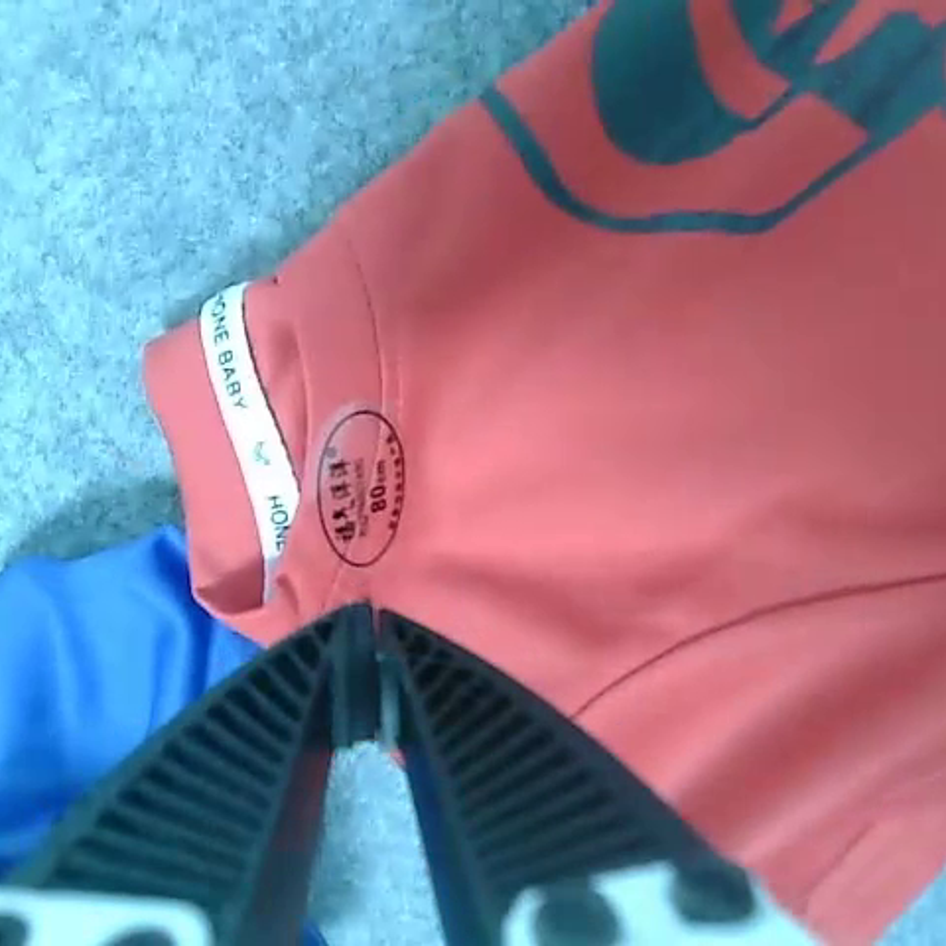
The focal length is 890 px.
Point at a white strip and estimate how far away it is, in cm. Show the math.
Pixel: (261, 452)
Edges: (220, 295), (283, 549)
Apparent size = √((283 − 220)² + (549 − 295)²) = 262 px
Physical size ≈ 5.3 cm
Distance = focal length × physical size / apparent size = 890 × 5.3 / 262 = 18.0 cm
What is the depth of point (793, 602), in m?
0.189
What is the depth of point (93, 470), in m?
0.215
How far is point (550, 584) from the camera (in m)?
0.190
